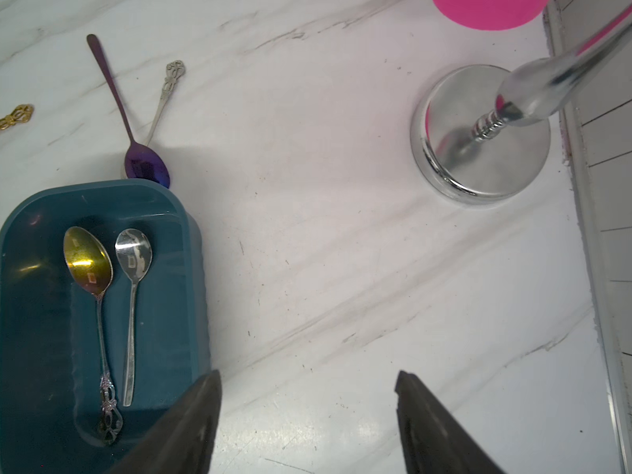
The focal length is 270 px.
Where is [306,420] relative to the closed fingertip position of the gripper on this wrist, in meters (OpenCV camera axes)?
(-0.007, 0.127, 0.179)

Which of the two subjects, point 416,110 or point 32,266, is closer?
point 32,266

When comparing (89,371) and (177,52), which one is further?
(177,52)

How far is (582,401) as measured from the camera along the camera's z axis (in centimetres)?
28.9

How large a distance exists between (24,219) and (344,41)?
37.3 centimetres

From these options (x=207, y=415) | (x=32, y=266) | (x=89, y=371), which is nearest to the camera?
(x=207, y=415)

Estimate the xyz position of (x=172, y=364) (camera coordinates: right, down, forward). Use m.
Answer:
(-0.149, 0.123, 0.271)

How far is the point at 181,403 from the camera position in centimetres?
7.3

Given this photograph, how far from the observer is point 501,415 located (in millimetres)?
284

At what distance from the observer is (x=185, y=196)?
0.968 feet

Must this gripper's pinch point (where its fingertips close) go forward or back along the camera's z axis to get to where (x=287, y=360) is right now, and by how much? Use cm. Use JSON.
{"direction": "forward", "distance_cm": 18.5}

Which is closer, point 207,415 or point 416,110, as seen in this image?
point 207,415

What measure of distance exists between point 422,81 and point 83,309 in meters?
0.449

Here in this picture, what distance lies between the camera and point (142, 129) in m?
0.302

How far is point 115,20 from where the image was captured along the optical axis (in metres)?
0.316

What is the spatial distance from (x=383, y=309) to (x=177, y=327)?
22.0 cm

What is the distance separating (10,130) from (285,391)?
1.373 feet

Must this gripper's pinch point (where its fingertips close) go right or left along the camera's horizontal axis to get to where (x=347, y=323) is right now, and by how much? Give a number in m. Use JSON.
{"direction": "right", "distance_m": 0.036}

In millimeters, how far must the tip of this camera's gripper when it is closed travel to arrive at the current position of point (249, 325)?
203

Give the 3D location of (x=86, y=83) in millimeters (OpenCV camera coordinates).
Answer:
(-273, -170, 305)

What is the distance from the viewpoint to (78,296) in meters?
0.270

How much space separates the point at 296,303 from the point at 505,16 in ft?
0.914

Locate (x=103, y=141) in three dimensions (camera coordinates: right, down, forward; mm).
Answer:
(-246, -103, 298)

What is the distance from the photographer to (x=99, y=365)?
266 millimetres

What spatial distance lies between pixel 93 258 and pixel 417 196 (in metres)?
0.347

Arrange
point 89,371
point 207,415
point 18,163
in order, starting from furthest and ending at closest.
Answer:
point 18,163
point 89,371
point 207,415

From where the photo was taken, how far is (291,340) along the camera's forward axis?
283 mm
